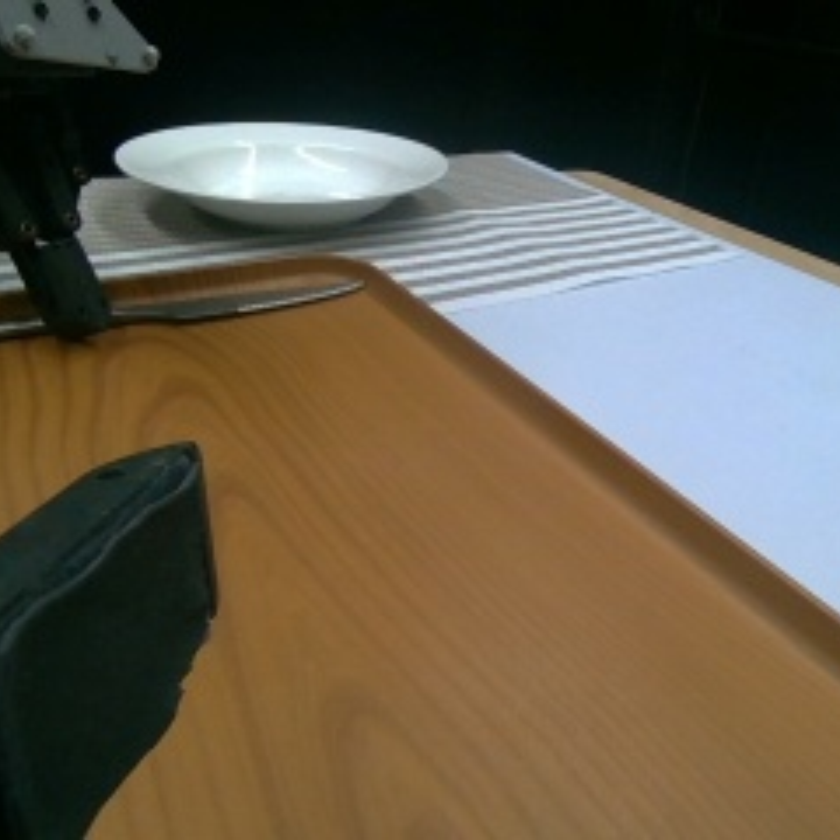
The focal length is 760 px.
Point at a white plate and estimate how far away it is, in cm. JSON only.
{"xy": [281, 166], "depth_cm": 55.6}
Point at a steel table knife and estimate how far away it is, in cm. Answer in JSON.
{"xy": [201, 306], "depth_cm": 36.8}
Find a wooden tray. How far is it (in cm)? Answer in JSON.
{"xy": [743, 586], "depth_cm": 22.8}
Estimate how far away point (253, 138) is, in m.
0.56
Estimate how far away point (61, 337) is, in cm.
33.2
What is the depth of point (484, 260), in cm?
47.3
